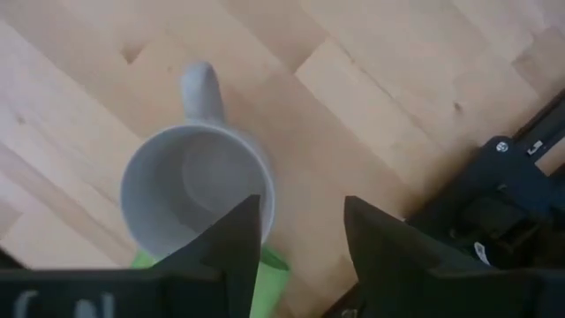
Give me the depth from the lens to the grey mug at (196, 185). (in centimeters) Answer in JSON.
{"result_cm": 24.7}
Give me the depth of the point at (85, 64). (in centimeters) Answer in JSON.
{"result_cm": 25.7}
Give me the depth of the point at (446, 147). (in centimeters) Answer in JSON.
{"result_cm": 26.1}
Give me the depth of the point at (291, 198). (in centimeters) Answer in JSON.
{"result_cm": 27.6}
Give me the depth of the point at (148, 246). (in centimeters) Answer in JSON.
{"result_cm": 18.0}
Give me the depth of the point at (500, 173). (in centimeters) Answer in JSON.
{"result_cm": 23.9}
